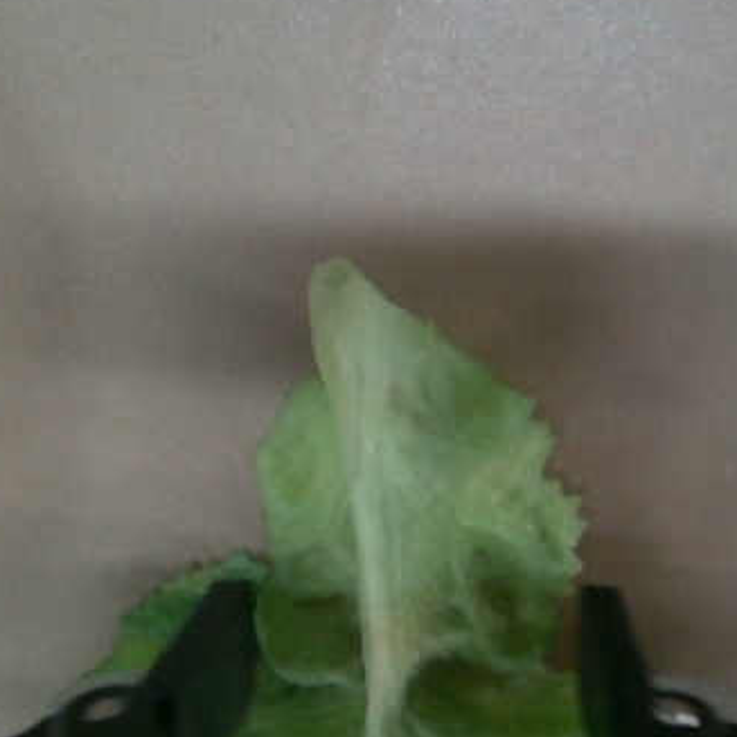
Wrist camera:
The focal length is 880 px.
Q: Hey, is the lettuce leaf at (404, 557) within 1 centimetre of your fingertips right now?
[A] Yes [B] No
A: [B] No
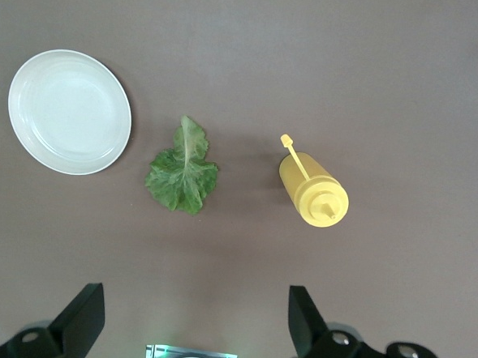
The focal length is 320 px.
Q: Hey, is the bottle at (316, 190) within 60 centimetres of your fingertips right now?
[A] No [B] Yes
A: [B] Yes
